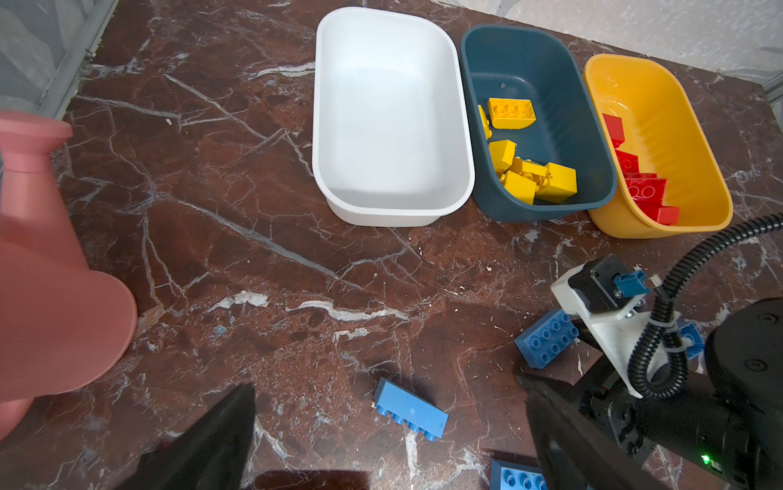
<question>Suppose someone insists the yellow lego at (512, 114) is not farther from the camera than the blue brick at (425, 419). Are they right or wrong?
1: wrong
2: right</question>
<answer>1</answer>
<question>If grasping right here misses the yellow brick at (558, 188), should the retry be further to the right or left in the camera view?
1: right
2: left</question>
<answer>1</answer>
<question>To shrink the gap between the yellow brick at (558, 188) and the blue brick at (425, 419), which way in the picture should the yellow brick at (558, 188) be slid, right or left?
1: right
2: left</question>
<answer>2</answer>
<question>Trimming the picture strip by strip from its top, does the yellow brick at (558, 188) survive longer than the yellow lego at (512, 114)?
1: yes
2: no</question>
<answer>1</answer>
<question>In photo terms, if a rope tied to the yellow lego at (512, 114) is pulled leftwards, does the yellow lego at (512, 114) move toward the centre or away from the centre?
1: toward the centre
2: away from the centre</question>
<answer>1</answer>
